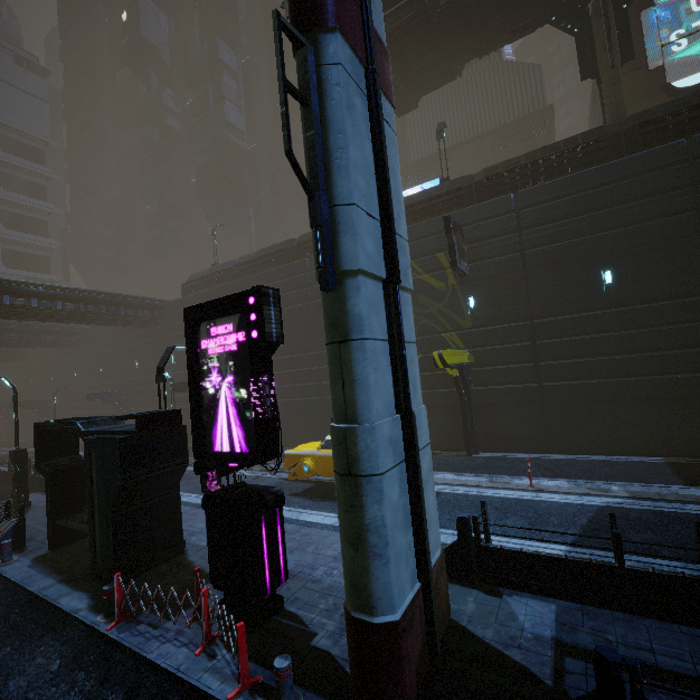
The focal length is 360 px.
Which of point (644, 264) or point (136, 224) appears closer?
point (644, 264)

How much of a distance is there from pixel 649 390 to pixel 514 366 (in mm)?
4858

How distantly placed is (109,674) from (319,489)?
833cm

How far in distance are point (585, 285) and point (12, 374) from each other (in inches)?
2563

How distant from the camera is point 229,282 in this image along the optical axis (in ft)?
88.5

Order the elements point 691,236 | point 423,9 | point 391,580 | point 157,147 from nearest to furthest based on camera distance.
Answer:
point 391,580 → point 691,236 → point 423,9 → point 157,147

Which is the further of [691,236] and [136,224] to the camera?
[136,224]

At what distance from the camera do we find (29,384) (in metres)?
46.1

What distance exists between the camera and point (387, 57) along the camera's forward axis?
6583mm

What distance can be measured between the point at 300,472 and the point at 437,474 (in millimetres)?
5469

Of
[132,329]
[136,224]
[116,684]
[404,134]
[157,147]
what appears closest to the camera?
[116,684]

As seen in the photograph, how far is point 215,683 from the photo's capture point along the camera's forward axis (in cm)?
523

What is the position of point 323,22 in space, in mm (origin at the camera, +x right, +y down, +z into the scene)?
(-362, -4516, 4979)

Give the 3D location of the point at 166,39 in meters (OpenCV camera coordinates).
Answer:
(-27.11, -45.70, 53.16)

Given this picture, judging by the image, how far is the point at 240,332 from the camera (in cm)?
686

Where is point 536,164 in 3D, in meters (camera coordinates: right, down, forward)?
(8.64, -8.58, 16.64)

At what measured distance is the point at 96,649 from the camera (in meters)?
6.56

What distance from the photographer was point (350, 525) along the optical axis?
15.3 feet

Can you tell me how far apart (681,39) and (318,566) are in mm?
33835

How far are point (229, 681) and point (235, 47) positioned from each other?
63.1 m

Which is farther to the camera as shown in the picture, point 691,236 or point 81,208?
point 81,208

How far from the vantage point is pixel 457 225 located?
53.3 feet

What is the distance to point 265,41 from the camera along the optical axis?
49244 mm
